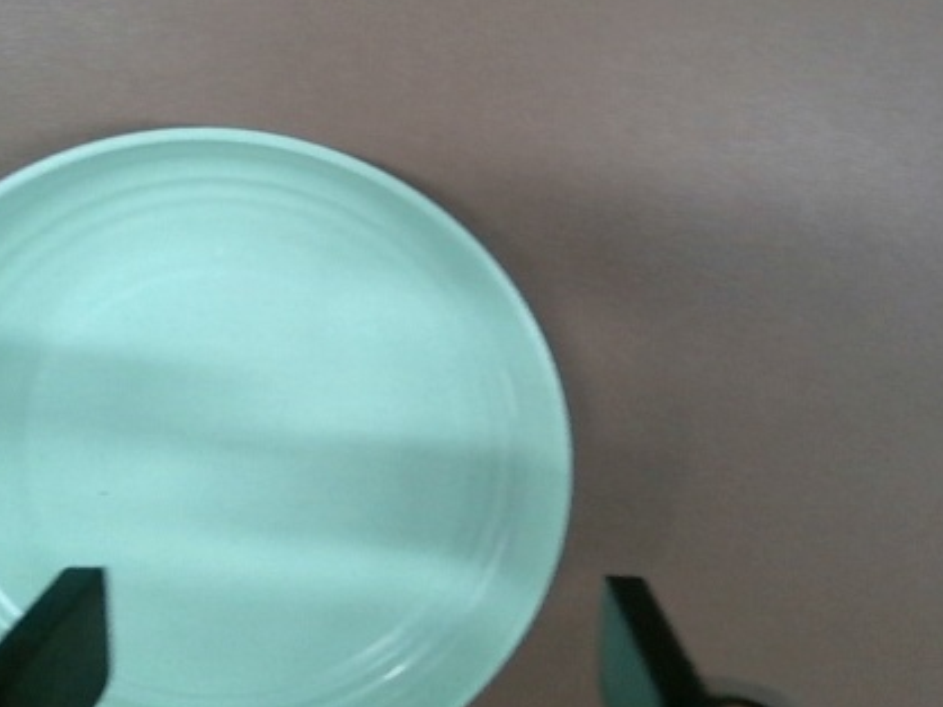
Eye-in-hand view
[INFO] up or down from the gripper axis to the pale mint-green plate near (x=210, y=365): up
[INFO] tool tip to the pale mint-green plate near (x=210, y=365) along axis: 9.4 cm
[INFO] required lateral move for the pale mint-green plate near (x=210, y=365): left
